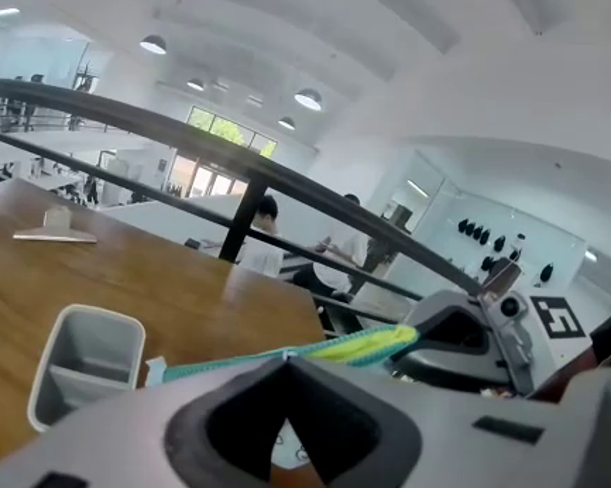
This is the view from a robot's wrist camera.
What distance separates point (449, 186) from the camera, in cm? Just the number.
362.7

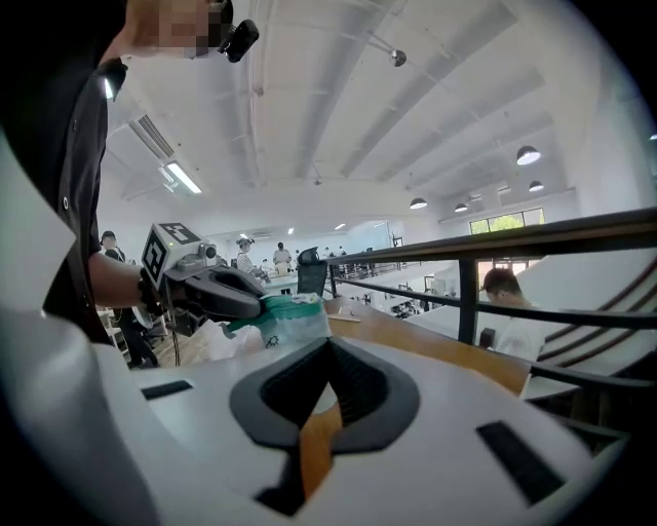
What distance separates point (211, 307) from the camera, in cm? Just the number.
15.4

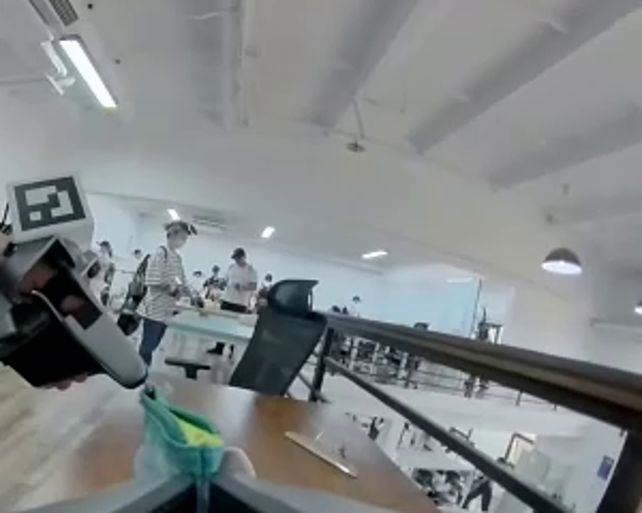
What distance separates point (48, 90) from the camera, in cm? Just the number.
298.2

